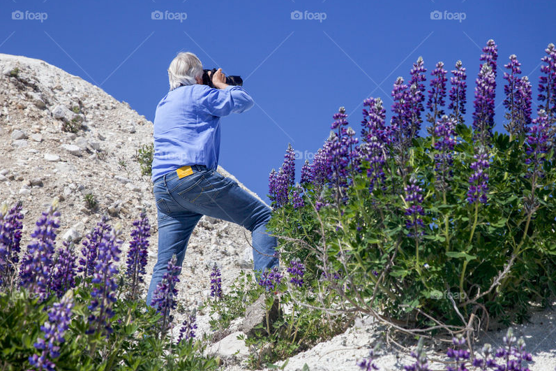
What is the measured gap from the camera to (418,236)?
3756mm

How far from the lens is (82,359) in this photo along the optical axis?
3.58 metres

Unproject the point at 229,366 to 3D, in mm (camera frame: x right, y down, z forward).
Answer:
(-480, 1782, 5151)

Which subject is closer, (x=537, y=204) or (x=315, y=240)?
(x=537, y=204)

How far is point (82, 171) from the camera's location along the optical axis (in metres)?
12.1

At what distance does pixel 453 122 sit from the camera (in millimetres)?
4071

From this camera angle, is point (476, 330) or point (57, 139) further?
point (57, 139)

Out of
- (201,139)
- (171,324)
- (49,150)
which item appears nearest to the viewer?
(171,324)

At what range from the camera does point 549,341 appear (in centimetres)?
432

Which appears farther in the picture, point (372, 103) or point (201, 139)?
point (201, 139)

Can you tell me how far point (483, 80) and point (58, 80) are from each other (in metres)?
15.3

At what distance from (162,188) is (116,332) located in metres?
2.79

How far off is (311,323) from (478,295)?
70.0 inches

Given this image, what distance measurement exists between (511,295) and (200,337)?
422 cm

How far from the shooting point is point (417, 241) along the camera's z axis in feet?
12.4

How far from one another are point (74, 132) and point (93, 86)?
14.8 ft

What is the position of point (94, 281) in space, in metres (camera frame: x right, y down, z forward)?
(-1.09, 0.57, 3.13)

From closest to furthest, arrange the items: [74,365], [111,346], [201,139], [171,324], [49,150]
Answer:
[74,365] → [111,346] → [171,324] → [201,139] → [49,150]

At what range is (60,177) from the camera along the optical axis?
11534 mm

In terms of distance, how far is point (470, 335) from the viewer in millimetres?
4265

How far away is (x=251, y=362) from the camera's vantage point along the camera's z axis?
16.2 feet

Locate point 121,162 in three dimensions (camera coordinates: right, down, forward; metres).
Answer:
(-4.05, -0.60, 13.42)

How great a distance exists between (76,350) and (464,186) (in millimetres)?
2923
